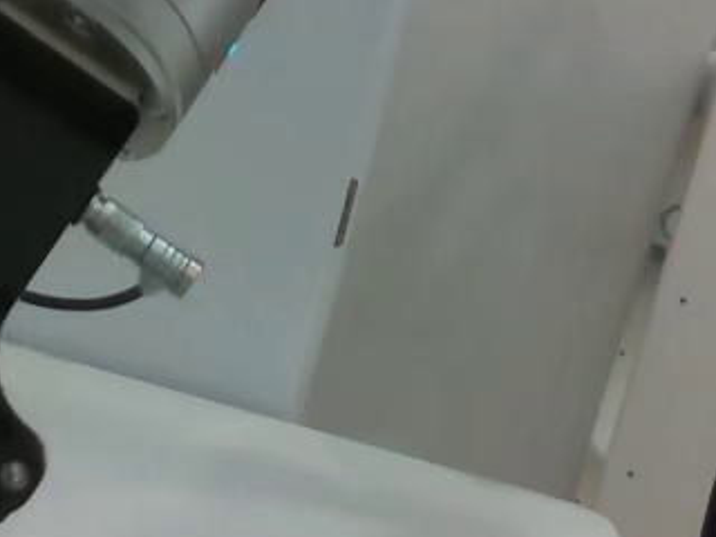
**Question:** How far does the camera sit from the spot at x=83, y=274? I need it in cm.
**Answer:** 85.5 cm

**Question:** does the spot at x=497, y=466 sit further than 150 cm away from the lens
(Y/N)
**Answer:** Y

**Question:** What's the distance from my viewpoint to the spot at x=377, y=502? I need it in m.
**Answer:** 0.719 m

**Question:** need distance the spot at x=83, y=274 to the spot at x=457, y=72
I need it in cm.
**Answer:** 96.0 cm

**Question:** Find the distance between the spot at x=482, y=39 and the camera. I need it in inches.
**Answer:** 68.6 in

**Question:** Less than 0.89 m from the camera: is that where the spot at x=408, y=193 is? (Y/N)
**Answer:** N

